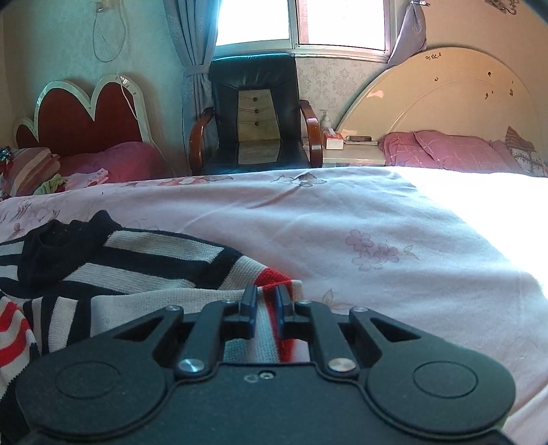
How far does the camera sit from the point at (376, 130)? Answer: 129.4 cm
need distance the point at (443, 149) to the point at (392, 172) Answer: 119.8 cm
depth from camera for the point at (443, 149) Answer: 108.5 cm
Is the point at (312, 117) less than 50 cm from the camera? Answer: no
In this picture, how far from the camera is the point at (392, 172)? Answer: 27.2 cm
